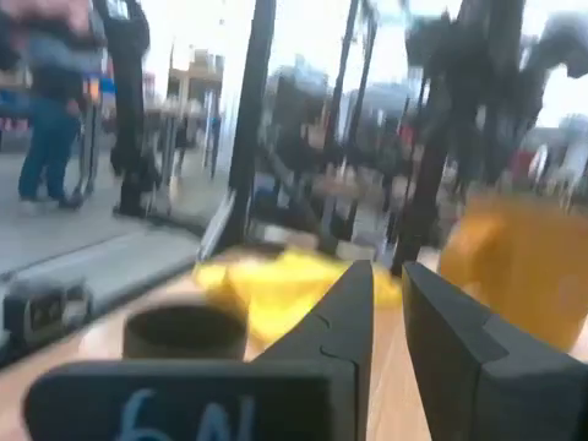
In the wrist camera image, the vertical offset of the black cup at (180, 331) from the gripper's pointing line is twelve centimetres down.
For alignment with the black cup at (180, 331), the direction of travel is left.
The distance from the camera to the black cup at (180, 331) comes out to twenty-eight centimetres.
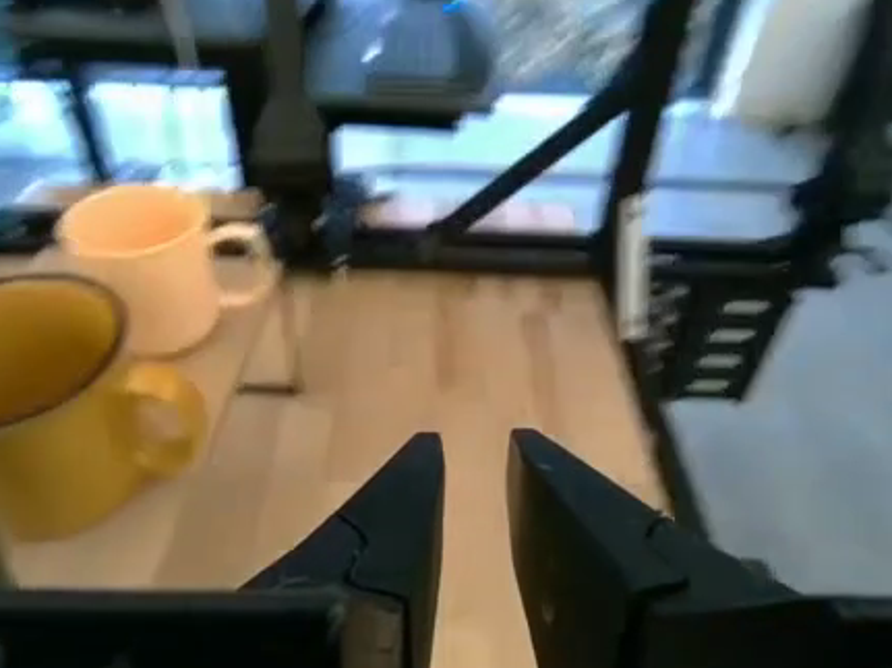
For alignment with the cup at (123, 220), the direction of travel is left.
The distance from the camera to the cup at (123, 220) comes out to forty-six centimetres.
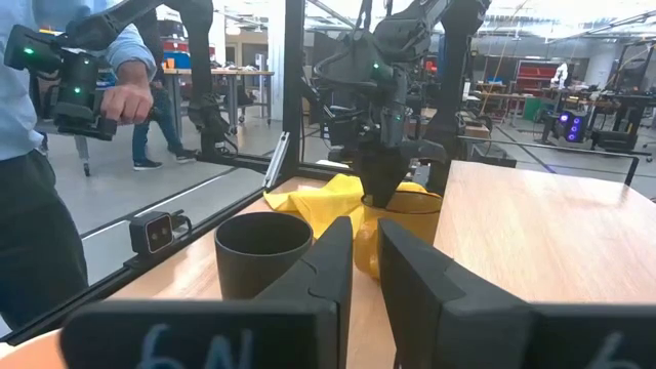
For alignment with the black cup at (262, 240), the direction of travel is left.
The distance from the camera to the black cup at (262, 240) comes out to thirty centimetres.
